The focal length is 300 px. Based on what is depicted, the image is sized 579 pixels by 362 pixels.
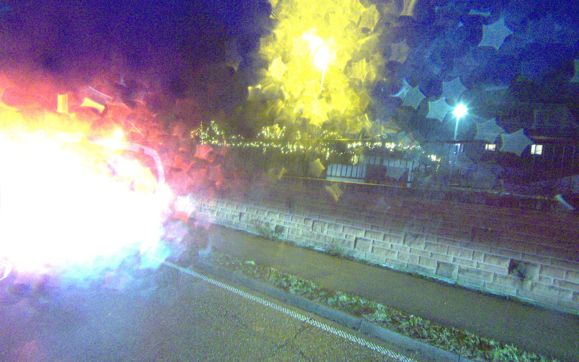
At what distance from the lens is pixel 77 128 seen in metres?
3.53

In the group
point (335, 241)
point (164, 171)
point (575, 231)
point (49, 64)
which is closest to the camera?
point (49, 64)

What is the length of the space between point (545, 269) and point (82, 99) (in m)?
7.32

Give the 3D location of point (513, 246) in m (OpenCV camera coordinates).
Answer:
(3.96, 0.98, 5.30)

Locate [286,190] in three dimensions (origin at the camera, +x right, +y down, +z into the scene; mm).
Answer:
(-105, 38, 7917)

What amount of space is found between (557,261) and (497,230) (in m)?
0.93

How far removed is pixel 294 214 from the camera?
7701 millimetres

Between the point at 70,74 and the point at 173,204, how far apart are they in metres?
2.01

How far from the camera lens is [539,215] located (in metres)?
5.15

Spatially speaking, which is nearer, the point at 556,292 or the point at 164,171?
the point at 164,171

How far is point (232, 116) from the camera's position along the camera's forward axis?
2180cm

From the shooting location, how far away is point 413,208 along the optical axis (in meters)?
6.21

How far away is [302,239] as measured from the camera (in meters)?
7.52

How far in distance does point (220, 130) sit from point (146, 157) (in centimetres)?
1797

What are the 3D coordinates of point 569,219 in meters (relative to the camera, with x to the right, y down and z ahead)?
(4.62, 0.48, 4.94)

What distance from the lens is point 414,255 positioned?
6.12m

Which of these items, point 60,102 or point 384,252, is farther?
point 384,252

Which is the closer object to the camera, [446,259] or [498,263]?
[498,263]

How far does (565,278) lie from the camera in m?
4.89

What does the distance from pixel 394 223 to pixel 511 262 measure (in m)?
2.09

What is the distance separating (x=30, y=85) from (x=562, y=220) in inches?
300

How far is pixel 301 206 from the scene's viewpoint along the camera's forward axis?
25.1 ft

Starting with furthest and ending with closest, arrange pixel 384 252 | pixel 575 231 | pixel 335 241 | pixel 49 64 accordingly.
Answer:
1. pixel 335 241
2. pixel 384 252
3. pixel 575 231
4. pixel 49 64
